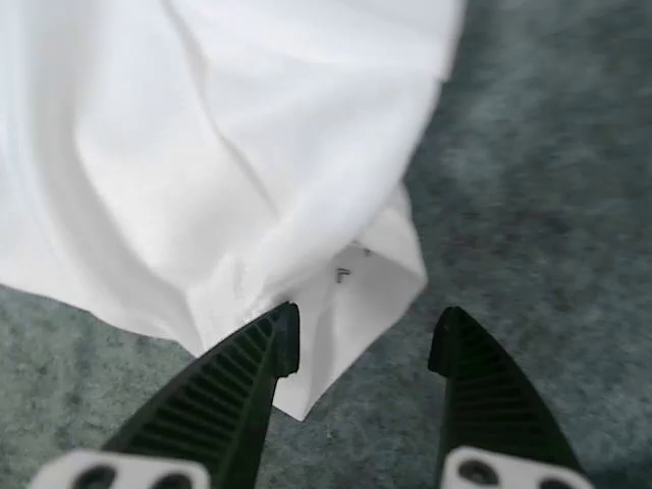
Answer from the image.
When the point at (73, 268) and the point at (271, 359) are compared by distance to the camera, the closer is the point at (271, 359).
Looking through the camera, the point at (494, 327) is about 150 mm away.
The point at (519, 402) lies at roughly 91 mm from the camera.
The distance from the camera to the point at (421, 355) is 153 mm.
